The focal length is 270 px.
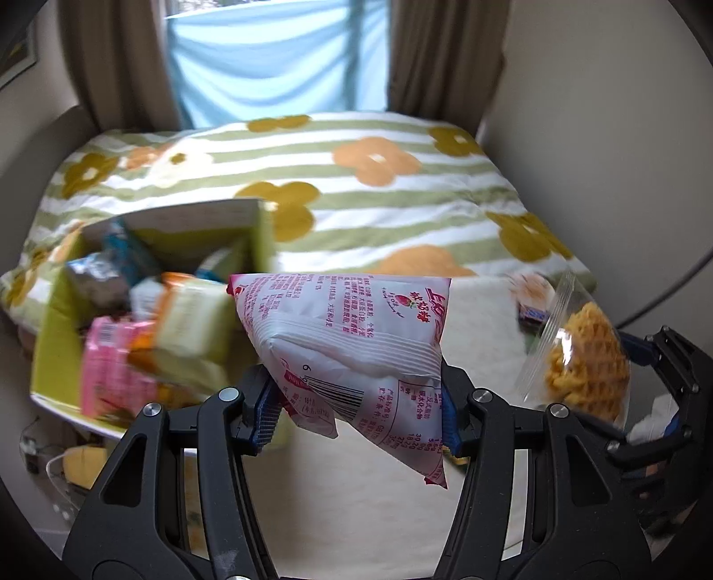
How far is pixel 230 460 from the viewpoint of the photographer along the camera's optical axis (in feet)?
0.168

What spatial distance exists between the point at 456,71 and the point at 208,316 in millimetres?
1460

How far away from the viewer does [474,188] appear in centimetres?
82.9

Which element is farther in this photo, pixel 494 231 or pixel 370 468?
pixel 494 231

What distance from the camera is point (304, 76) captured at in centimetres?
104.3

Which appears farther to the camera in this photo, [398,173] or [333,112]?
[333,112]

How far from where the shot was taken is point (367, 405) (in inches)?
3.24

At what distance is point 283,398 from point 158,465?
2.18 inches

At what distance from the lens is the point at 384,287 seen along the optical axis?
0.101 meters

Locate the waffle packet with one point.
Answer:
[584, 357]

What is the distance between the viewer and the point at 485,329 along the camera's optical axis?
368 mm

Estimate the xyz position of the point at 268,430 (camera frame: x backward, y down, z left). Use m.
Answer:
(-0.077, 0.051, 0.030)

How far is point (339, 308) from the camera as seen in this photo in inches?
3.73

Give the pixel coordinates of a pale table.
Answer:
(401, 512)

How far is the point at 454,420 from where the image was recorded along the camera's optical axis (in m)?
0.073

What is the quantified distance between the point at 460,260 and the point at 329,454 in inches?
19.39

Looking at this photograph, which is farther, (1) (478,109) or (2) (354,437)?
(1) (478,109)

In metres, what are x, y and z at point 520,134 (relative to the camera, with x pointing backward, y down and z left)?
(-0.948, -0.628, -0.727)

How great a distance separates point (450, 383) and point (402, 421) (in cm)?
2.2
